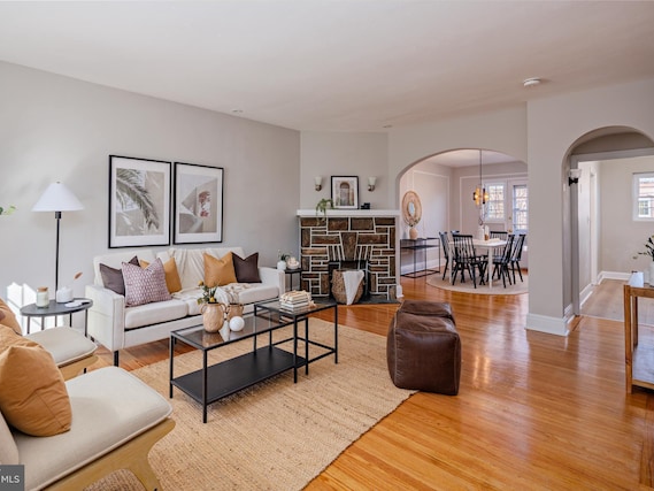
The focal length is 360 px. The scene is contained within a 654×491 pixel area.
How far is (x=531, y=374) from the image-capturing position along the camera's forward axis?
10.0 feet

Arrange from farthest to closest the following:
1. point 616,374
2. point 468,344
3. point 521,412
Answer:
point 468,344 → point 616,374 → point 521,412

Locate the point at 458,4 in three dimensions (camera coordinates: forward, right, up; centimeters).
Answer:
(237, 84, 155)

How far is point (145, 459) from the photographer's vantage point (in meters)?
1.50

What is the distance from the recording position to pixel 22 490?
1124mm

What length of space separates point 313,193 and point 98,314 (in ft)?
11.6

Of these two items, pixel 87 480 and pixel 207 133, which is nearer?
pixel 87 480

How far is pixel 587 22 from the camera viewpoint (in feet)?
8.64

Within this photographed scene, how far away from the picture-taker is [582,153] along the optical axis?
181 inches

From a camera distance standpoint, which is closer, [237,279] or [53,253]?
[53,253]

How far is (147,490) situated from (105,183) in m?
3.20

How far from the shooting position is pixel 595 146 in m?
4.55

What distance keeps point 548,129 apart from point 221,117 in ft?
12.9

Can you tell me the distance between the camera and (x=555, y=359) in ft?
11.1

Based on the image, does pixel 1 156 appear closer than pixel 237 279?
Yes

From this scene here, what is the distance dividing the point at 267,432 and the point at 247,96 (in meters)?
3.41

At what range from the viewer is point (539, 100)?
4.27 metres

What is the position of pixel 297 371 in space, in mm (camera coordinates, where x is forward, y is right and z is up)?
(2862, -239, -994)

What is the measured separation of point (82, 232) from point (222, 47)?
2307mm

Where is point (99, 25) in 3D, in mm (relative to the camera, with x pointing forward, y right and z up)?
(2522, -1615, 1556)

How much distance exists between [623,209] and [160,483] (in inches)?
335

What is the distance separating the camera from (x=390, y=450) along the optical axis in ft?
6.65

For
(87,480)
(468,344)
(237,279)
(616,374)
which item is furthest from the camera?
(237,279)
